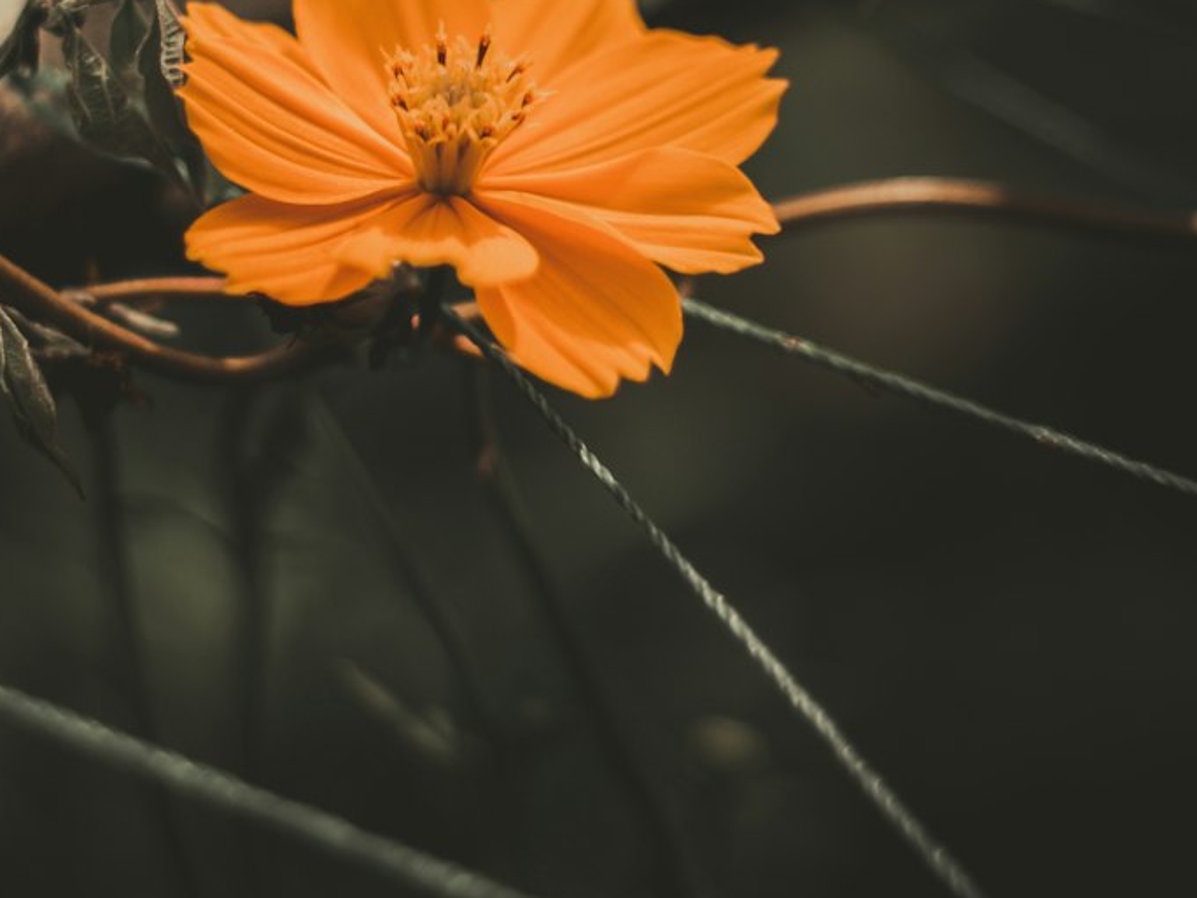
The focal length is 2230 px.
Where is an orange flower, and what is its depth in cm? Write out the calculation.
Location: (476, 144)
Endpoints: (189, 76), (776, 223)
Size in pixels = √((776 − 189)² + (223 − 76)²) = 605 px
True size ≈ 5.4 cm
Distance from the camera = focal length × true size ÷ size in pixels = 2230 × 5.4 ÷ 605 = 19.9 cm
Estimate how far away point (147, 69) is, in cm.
19.2
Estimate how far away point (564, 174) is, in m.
0.202
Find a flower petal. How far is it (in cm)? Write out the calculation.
Location: (352, 244)
Endpoints: (184, 244), (529, 242)
Size in pixels = √((529 − 184)² + (244 − 242)²) = 345 px
True size ≈ 2.9 cm
Distance from the camera = focal length × true size ÷ size in pixels = 2230 × 2.9 ÷ 345 = 18.7 cm
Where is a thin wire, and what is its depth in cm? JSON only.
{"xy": [860, 769], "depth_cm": 18.1}
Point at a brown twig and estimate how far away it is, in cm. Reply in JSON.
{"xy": [55, 301], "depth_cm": 19.1}
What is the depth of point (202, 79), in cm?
19.2
